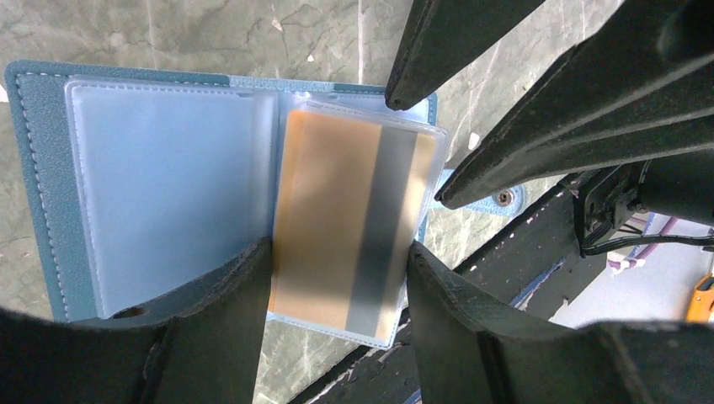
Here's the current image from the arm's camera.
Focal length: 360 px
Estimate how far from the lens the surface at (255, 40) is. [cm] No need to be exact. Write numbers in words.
Thirteen centimetres

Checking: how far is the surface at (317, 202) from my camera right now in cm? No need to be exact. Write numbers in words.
Fourteen centimetres

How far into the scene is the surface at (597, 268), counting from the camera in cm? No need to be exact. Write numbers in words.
Thirty-four centimetres

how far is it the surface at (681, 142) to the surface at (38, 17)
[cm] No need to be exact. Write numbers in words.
Eighteen centimetres

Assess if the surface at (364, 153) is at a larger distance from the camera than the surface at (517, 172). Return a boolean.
True

